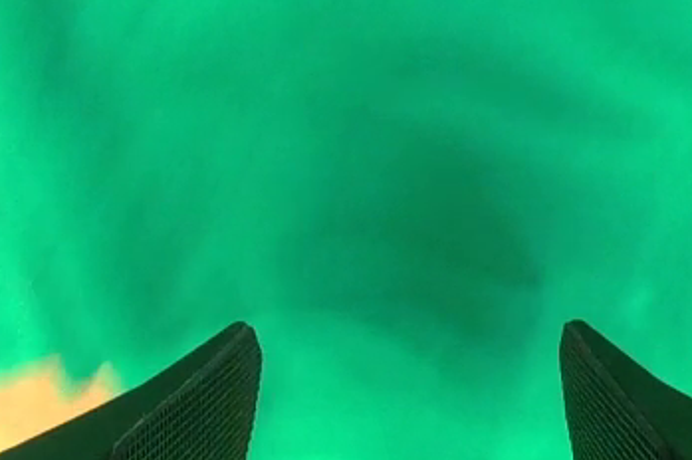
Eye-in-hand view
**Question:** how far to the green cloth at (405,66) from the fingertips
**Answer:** approx. 2.0 inches

